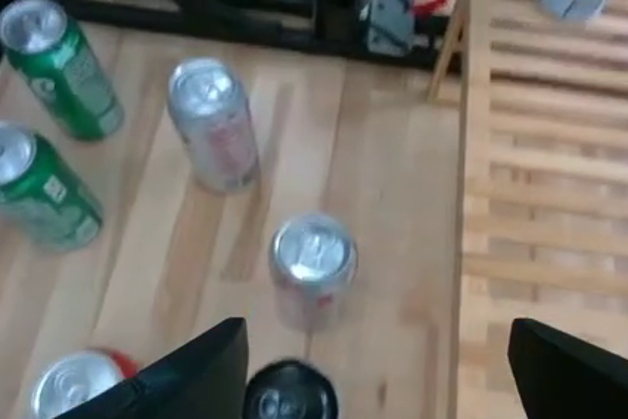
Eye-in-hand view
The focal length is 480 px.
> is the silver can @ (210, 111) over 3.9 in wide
no
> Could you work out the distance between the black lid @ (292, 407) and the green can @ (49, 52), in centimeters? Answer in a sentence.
The segment joining the black lid @ (292, 407) and the green can @ (49, 52) has a length of 34.6 cm.
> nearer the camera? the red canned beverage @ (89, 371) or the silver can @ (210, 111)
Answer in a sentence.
In the depth comparison of the red canned beverage @ (89, 371) and the silver can @ (210, 111), the closer one is the red canned beverage.
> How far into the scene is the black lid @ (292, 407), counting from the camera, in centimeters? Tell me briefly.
The black lid @ (292, 407) is at a depth of 26.4 cm.
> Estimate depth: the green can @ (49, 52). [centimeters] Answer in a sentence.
Along the camera's viewing axis, the green can @ (49, 52) is 38.2 cm out.
